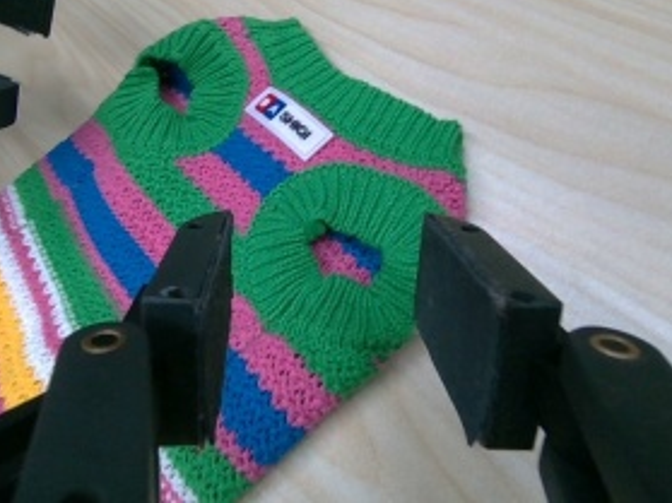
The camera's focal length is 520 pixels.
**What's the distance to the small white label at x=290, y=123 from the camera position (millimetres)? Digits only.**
186

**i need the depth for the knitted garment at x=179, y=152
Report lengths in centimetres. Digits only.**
19.8

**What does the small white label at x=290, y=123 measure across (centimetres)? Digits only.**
1.4

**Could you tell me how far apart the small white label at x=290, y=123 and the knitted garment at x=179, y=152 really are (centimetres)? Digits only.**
4.4

